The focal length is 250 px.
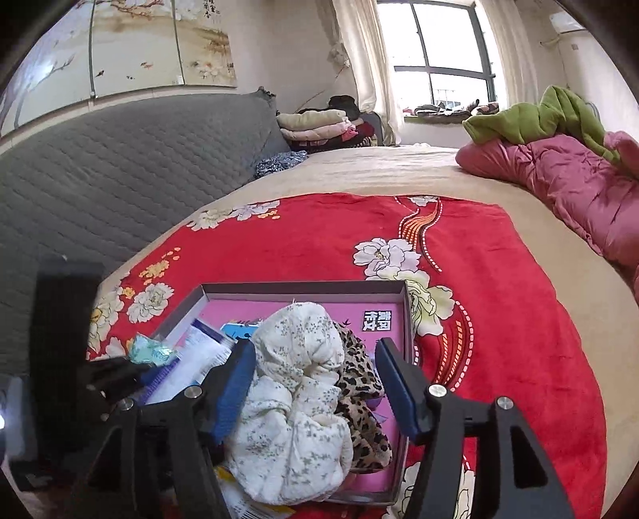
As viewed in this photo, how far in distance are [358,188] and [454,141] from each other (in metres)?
2.291

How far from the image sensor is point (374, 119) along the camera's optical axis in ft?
6.658

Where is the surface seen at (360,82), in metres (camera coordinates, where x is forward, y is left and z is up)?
(1.864, -0.434, 2.005)

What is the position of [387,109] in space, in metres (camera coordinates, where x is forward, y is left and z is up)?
(1.954, -0.705, 1.709)

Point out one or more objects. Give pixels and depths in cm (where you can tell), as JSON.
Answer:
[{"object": "grey quilted headboard", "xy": [120, 179], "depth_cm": 55.7}, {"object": "box", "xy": [304, 288], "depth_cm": 31.3}, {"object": "white floral cloth", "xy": [296, 399], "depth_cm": 9.7}, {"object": "leopard-print cloth", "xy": [360, 383], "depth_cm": 14.8}, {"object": "pink quilt", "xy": [559, 179]}]

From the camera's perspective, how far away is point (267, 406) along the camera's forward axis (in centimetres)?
8.5

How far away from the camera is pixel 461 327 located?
22.4cm

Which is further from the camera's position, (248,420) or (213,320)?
(213,320)

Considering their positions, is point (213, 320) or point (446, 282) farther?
point (213, 320)

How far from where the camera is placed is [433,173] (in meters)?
0.757

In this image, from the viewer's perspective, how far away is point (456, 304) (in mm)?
249

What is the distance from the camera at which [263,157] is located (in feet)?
4.415

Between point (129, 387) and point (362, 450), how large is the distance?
164 mm

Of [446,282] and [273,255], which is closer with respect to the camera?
[446,282]

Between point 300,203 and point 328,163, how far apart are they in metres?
0.706

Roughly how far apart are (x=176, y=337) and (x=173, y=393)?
190mm

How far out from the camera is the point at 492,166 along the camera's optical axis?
0.633 meters

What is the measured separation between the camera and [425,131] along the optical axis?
2114 millimetres
